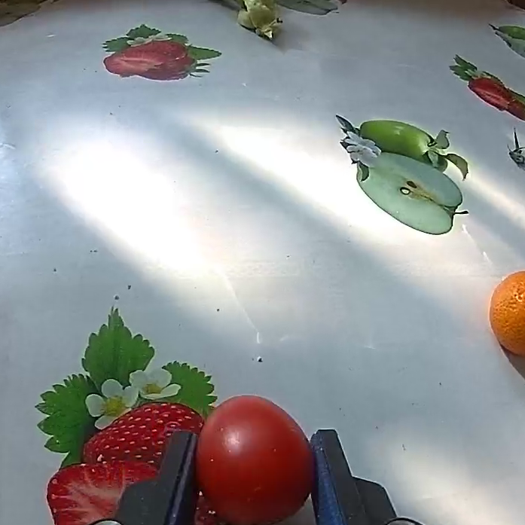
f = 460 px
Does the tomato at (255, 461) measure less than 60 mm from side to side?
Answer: Yes.
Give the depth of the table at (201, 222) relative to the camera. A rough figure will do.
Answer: The camera is 187 mm from the table at (201, 222).
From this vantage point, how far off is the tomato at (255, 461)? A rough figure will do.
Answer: 103 mm from the camera.
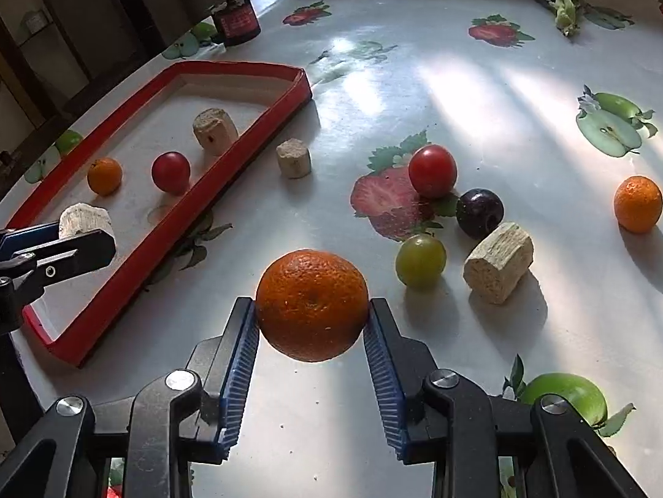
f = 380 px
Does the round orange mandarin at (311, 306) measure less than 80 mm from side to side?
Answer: Yes.
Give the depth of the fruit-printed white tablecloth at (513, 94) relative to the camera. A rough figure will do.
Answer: The camera is 271 mm from the fruit-printed white tablecloth at (513, 94).
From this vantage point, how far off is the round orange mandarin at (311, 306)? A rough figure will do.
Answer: 108 mm from the camera.
